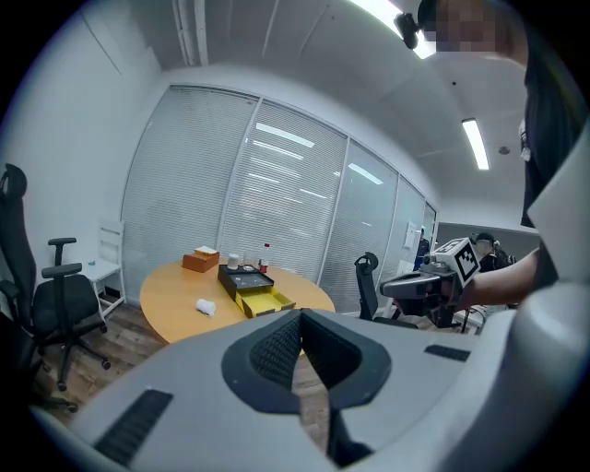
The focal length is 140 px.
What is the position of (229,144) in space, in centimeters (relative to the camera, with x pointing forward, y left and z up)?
(108.4, 62.6, 86.9)

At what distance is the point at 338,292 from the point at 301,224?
1.002 meters

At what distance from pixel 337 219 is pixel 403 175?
150.1cm

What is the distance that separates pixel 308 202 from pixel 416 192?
85.72 inches

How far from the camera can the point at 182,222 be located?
3.420ft

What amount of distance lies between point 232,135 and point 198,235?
0.987m

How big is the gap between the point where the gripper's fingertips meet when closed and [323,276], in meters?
1.525

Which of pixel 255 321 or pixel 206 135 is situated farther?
pixel 206 135

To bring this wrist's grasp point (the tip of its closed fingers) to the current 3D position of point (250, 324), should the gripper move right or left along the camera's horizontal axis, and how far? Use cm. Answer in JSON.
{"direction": "left", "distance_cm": 3.9}

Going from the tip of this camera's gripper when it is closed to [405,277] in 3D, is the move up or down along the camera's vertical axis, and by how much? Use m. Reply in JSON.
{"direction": "down", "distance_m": 0.030}

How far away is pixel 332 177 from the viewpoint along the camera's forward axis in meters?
1.441

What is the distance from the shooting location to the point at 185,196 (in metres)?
1.027

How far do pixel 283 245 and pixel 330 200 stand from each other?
2.308ft

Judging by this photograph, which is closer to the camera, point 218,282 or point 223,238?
point 218,282

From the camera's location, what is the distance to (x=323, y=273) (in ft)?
5.074

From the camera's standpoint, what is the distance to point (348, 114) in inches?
56.01

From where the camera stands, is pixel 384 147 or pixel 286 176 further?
pixel 384 147

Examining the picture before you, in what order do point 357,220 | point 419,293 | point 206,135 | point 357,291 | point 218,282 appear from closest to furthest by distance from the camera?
1. point 419,293
2. point 218,282
3. point 206,135
4. point 357,220
5. point 357,291

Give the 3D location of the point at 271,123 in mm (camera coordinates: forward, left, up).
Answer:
(1168, 249, 1147)

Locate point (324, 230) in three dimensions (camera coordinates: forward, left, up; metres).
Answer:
(1.492, -0.313, 0.068)

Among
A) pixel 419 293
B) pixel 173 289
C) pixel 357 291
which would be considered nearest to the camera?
pixel 419 293

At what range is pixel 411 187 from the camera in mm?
1932

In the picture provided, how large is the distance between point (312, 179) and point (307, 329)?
1.457m

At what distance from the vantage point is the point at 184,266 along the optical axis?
68.6 centimetres

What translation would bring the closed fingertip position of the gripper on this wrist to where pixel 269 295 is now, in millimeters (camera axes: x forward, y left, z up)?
(549, 140, -239)

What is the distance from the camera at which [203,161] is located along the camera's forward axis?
103.5 centimetres

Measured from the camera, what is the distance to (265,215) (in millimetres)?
1278
